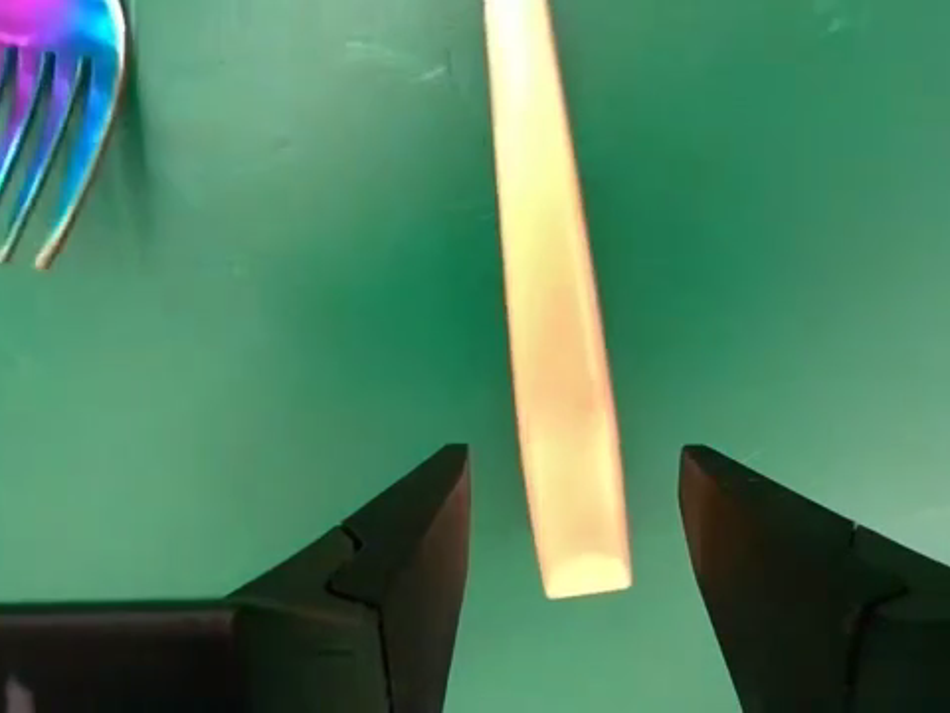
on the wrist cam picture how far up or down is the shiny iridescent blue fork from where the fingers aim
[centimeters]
6.9 centimetres up

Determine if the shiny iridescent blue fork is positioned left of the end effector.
yes

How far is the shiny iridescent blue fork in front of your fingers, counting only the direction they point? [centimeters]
2.1 centimetres

